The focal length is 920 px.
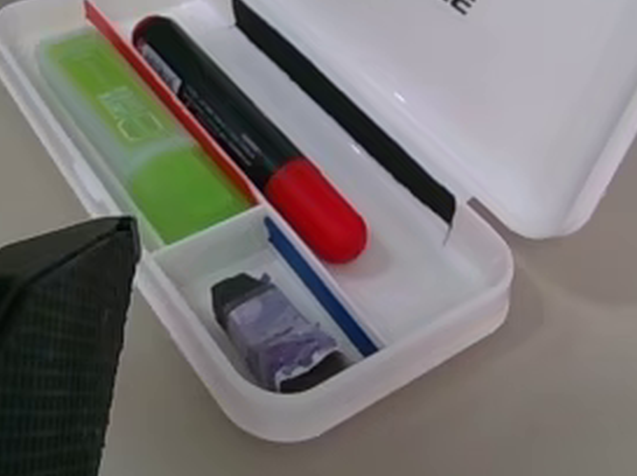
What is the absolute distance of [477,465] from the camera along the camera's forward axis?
0.223 meters

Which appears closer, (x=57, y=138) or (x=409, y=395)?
(x=409, y=395)

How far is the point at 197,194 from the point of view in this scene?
26.0 centimetres

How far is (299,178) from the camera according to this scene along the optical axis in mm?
263

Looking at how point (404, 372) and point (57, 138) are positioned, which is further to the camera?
point (57, 138)

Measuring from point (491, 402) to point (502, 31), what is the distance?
3.94 inches

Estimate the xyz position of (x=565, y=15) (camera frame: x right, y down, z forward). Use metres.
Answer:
(0.064, -0.058, 0.231)

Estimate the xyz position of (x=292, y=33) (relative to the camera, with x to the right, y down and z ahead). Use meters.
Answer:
(-0.008, -0.071, 0.314)

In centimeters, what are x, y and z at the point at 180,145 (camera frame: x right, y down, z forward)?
(-4.0, -2.8, 27.5)

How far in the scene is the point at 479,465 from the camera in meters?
0.223

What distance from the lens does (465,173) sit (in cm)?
26.2

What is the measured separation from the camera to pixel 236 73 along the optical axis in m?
0.323

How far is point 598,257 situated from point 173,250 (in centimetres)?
12.3

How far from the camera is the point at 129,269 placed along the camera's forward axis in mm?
103

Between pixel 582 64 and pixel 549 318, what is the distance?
0.233 ft

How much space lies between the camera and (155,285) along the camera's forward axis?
9.67 inches

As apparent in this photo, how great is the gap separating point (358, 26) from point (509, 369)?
0.123 m

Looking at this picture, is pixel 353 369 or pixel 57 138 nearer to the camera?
pixel 353 369

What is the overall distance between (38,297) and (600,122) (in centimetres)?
17.9

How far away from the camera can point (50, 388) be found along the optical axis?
8.0 cm

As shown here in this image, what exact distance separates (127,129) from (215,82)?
0.033m
